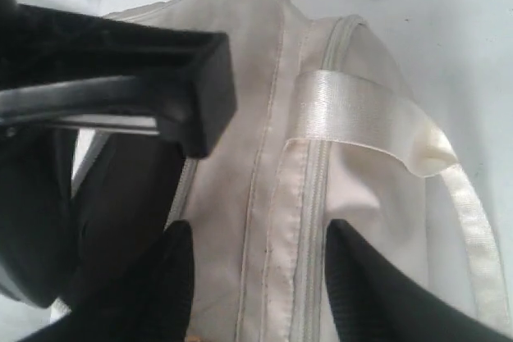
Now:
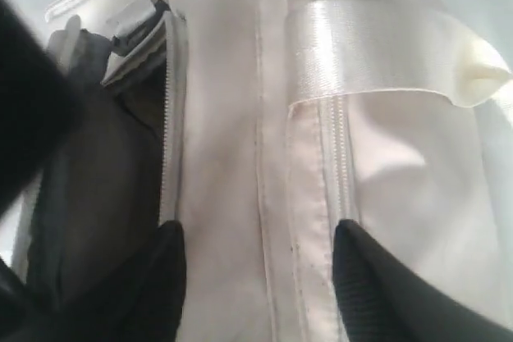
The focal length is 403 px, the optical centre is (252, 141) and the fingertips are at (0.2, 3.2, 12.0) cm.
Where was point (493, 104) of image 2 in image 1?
[441, 179]
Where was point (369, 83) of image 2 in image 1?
[350, 137]
